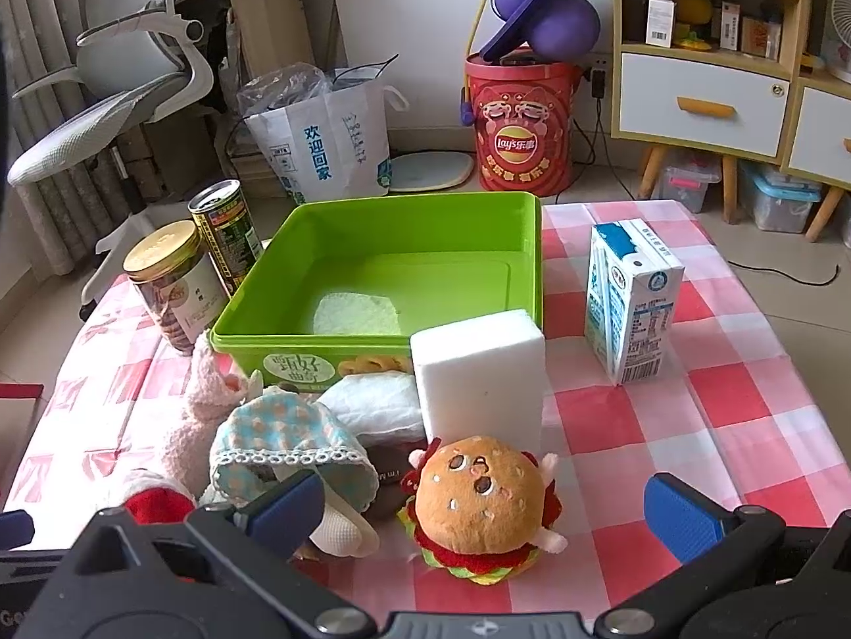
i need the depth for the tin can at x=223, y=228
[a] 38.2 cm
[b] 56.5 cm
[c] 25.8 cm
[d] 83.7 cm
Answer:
a
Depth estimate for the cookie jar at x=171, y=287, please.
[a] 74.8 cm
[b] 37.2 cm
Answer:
b
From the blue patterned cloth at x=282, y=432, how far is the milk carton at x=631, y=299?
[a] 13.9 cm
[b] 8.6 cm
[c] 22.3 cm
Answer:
c
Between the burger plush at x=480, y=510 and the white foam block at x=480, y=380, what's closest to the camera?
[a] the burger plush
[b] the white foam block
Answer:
a
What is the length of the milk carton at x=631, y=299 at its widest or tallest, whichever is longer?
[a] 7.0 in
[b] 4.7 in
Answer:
b
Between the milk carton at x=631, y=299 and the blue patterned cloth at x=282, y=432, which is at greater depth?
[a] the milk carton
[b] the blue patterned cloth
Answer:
a
